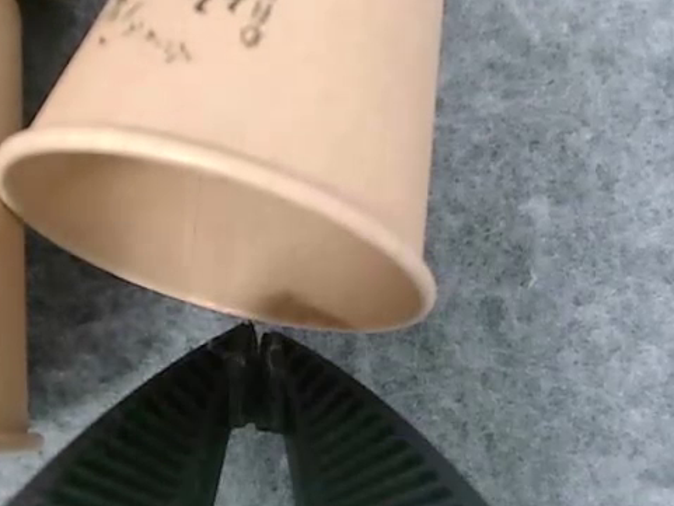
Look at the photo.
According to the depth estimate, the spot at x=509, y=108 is 16 centimetres from the camera.
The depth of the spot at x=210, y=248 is 14 centimetres.
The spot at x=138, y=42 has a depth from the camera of 8 centimetres.
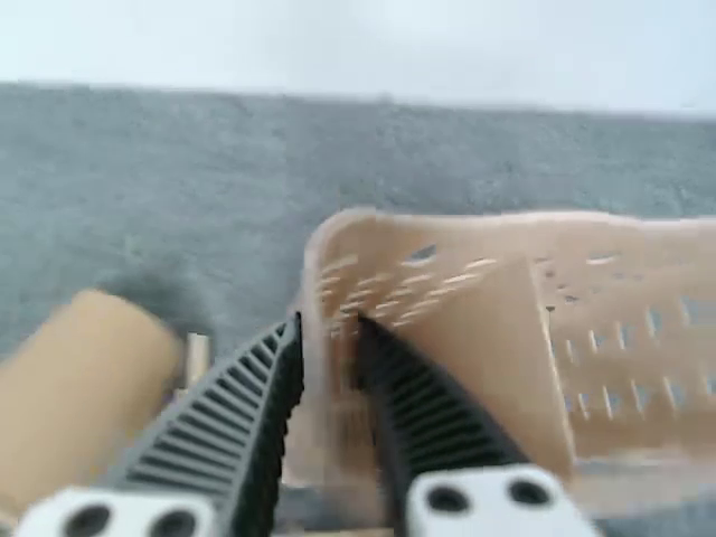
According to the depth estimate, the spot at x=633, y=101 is 38 centimetres from the camera.
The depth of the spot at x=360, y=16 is 30 centimetres.
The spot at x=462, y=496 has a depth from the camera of 8 centimetres.
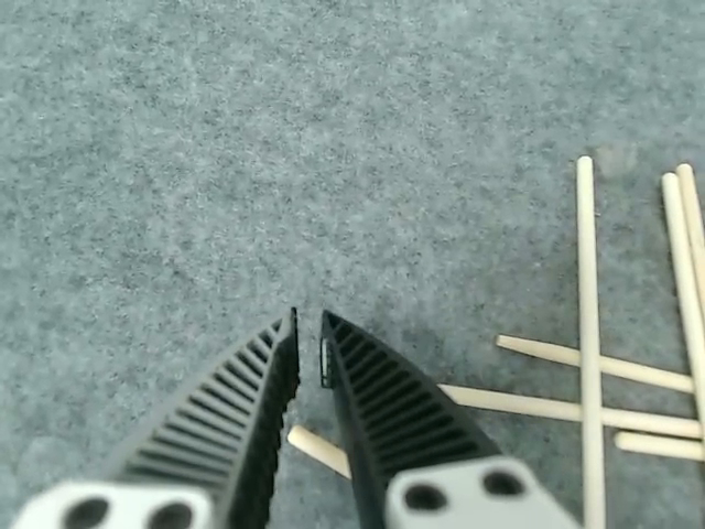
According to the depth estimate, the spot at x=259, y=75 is 20 centimetres from the camera.
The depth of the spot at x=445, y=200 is 19 centimetres.
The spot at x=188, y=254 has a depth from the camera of 18 centimetres.
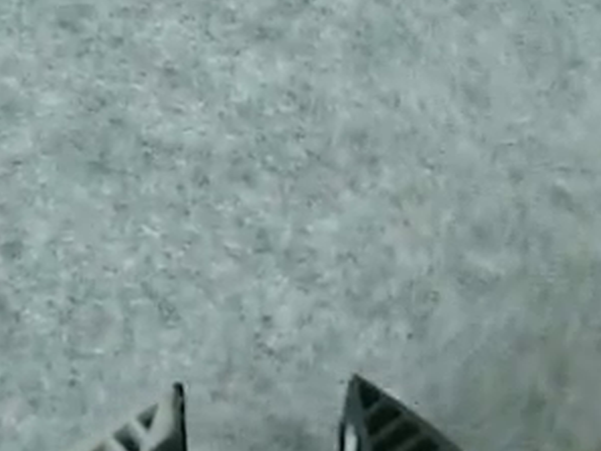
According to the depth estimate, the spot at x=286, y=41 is 20 centimetres from the camera.
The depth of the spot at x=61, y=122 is 19 centimetres.
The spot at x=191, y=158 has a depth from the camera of 19 centimetres.
